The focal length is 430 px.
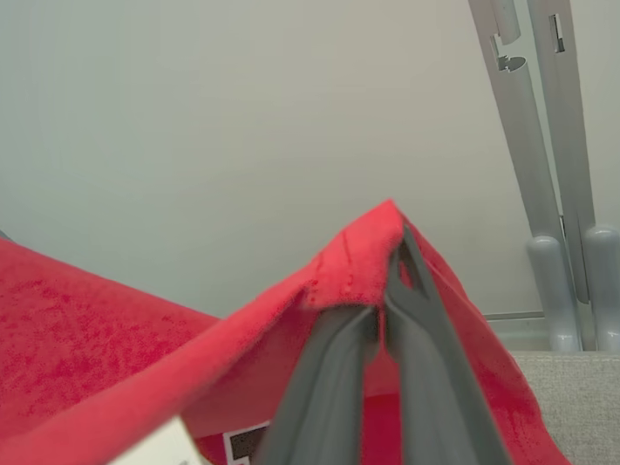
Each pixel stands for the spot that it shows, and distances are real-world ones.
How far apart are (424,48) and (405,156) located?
13.0 centimetres

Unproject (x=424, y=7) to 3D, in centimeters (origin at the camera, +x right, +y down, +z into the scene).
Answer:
(10.3, -20.5, 36.9)

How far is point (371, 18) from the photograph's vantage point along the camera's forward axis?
0.39 m

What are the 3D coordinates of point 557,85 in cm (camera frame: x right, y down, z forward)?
(23.5, -14.0, 37.4)

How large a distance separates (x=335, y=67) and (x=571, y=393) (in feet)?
1.18

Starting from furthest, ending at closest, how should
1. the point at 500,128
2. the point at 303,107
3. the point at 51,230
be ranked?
the point at 51,230
the point at 303,107
the point at 500,128

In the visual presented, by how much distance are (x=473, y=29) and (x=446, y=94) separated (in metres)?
0.07

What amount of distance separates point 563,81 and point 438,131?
132 mm

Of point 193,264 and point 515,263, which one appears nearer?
point 515,263

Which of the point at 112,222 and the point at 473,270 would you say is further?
the point at 112,222

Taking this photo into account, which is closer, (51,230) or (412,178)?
(412,178)

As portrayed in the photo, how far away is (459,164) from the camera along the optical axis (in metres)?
0.47

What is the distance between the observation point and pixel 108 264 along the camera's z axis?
34.74 inches

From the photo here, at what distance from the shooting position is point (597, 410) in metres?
0.26

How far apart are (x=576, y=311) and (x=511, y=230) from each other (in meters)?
0.17

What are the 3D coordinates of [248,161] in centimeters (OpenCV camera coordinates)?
(-7.8, -9.3, 57.4)

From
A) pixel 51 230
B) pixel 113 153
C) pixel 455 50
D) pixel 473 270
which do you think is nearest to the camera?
pixel 455 50

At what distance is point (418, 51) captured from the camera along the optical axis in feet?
1.31

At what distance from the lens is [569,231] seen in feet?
1.60

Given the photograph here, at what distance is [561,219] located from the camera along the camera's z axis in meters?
0.48

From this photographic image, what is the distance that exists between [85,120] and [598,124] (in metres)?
0.64

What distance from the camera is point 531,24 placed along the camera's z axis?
0.35m

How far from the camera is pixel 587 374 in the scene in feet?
0.93
